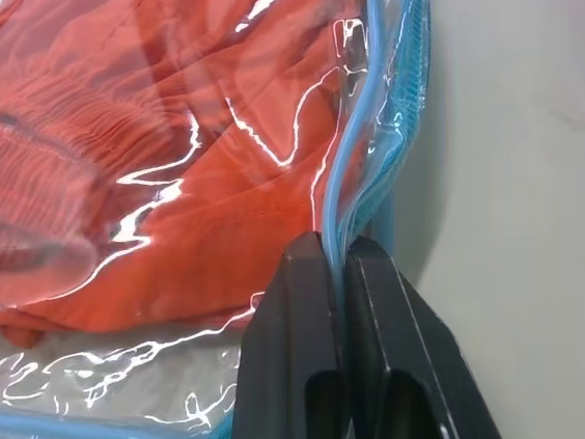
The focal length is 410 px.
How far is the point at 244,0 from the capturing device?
15.2 centimetres

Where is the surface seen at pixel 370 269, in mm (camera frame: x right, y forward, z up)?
(14, 74, -9)

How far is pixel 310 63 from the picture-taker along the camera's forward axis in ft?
0.421

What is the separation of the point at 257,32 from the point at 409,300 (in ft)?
0.374

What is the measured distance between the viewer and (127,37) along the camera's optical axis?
16.1 centimetres

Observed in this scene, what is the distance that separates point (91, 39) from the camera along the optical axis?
166 mm

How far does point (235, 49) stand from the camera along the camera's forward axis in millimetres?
143

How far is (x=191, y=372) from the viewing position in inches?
4.16

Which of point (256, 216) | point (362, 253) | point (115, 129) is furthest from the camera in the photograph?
point (115, 129)

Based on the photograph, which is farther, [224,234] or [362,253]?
[224,234]

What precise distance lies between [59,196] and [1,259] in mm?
28

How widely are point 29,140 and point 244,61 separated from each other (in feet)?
0.277

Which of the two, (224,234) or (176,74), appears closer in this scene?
(224,234)

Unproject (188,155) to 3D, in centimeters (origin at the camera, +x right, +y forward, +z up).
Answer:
(-3.4, 13.0, 2.1)

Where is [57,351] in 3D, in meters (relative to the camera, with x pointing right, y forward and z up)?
(-0.069, 0.117, -0.039)

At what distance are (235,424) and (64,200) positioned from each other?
0.108 meters

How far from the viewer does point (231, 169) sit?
12.0 cm

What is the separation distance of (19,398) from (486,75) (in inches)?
7.04

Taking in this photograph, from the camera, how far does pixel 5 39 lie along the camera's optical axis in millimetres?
176

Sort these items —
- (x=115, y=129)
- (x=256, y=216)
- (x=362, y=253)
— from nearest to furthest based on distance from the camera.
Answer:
(x=362, y=253), (x=256, y=216), (x=115, y=129)

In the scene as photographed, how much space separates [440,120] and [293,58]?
0.052 m

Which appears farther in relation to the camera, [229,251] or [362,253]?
[229,251]

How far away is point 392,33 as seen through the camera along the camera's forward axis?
0.384ft
